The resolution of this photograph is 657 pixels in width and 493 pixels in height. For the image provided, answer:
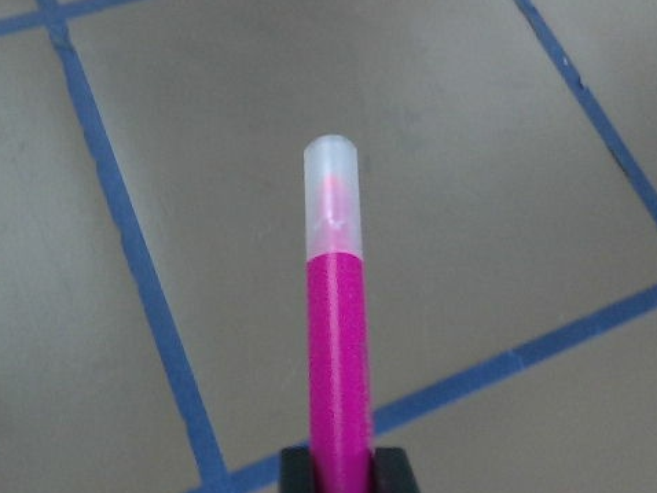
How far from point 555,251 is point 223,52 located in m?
0.19

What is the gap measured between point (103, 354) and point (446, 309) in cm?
14.7

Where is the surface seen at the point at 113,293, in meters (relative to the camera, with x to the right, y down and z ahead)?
(-0.091, 0.020, 0.266)

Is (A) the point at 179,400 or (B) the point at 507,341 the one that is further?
(B) the point at 507,341

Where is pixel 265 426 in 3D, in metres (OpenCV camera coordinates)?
(-0.025, 0.072, 0.255)

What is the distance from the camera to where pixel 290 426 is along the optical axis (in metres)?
0.26

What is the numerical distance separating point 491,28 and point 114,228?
0.22m

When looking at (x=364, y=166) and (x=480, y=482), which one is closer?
(x=480, y=482)

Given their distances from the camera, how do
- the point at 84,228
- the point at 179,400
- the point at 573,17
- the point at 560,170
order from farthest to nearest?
1. the point at 573,17
2. the point at 560,170
3. the point at 84,228
4. the point at 179,400

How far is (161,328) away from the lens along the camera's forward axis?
0.865 feet

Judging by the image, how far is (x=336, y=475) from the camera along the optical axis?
0.14 metres

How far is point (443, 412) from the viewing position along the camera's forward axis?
0.27 meters

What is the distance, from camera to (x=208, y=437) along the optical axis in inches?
9.84

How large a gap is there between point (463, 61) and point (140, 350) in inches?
8.60

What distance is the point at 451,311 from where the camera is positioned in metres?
0.28

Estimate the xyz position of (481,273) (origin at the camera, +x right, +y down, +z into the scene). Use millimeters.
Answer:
(69, 13, 294)

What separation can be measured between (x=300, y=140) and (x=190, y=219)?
0.217 ft

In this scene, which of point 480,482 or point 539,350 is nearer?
point 480,482

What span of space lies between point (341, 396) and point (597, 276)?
19.5cm

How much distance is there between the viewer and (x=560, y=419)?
27.4 centimetres

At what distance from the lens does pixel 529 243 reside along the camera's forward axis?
304 mm

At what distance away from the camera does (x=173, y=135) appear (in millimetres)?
299

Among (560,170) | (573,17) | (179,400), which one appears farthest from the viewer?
(573,17)
